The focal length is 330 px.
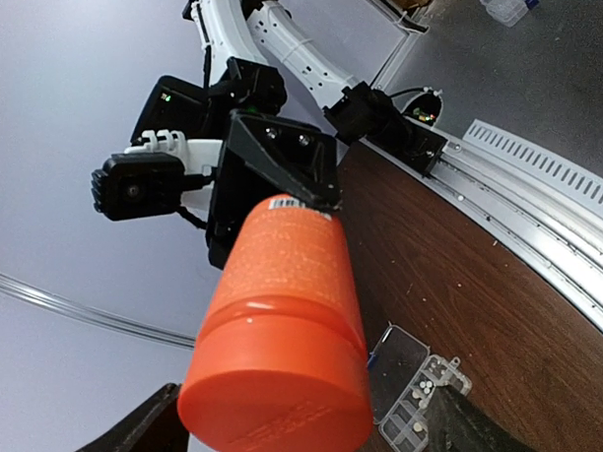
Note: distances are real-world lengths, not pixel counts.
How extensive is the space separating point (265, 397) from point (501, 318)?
1.118 ft

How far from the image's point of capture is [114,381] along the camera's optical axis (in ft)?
2.21

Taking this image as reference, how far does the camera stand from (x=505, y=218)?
0.35 metres

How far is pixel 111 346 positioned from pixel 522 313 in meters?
0.91

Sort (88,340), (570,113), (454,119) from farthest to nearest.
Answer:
(88,340)
(454,119)
(570,113)

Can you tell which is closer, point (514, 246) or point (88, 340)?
point (514, 246)

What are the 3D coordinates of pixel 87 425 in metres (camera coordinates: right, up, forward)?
(-0.472, -0.432, 0.529)

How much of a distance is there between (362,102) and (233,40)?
0.672 feet

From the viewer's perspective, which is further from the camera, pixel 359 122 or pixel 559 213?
pixel 359 122

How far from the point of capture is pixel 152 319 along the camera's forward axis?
868mm

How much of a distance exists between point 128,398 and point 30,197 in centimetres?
53.6

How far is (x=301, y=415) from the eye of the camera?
70 millimetres

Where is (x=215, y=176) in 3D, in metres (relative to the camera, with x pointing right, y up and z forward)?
(-0.057, 0.033, 0.213)

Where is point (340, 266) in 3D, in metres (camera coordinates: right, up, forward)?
(0.013, -0.014, 0.111)

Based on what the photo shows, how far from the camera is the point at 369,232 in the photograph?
551mm

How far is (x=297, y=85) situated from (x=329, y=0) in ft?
0.66

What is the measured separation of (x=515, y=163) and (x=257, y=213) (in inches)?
14.37

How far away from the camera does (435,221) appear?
443mm

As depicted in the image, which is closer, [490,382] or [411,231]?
[490,382]

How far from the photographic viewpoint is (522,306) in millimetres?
295

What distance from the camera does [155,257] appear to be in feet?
2.55

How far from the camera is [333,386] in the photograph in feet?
0.22

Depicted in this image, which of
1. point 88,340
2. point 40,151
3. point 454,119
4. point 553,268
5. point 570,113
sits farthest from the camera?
point 88,340
